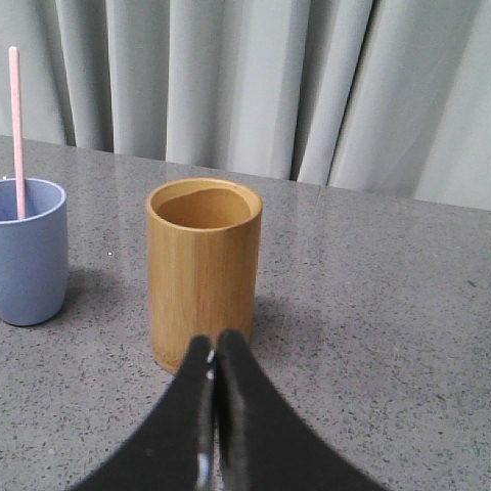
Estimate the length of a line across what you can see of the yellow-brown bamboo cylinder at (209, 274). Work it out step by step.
Real size ≈ 7.4 cm
Edge pixels: (148, 276), (256, 273)
Size in the image = √((256 - 148)² + (276 - 273)²) = 108 px
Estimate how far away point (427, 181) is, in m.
0.700
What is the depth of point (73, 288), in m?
0.463
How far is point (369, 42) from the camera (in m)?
0.609
